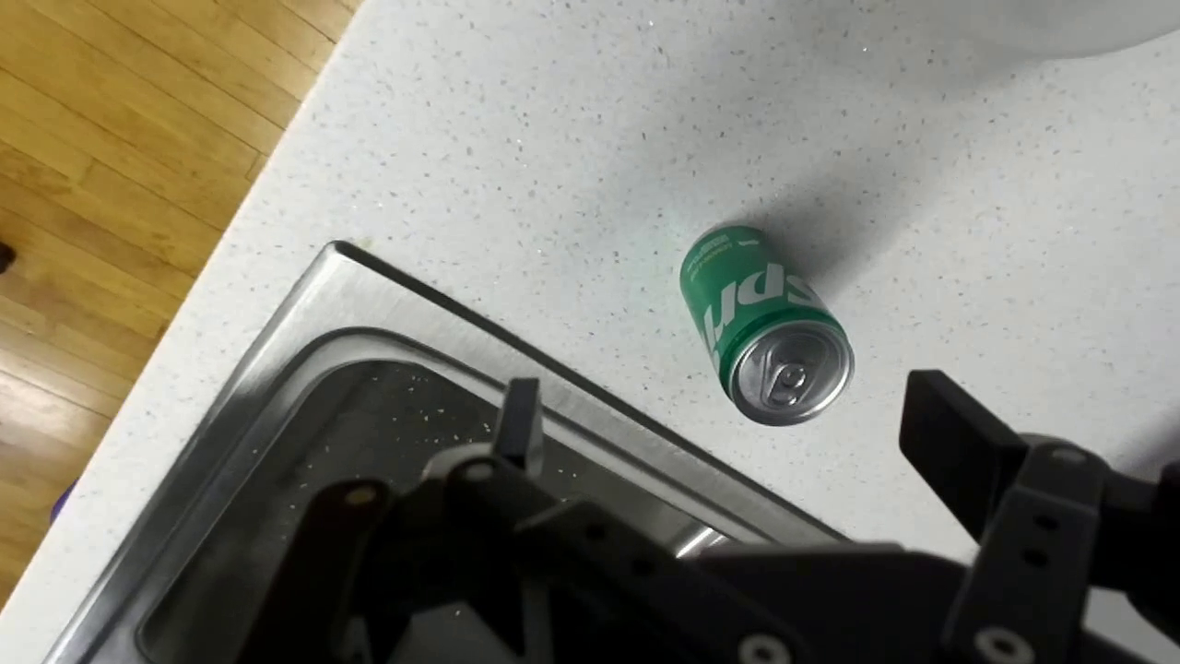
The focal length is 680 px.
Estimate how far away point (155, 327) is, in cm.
143.1
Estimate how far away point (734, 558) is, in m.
0.095
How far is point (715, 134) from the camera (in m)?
0.335
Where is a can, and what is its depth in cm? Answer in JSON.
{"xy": [772, 333], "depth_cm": 28.3}
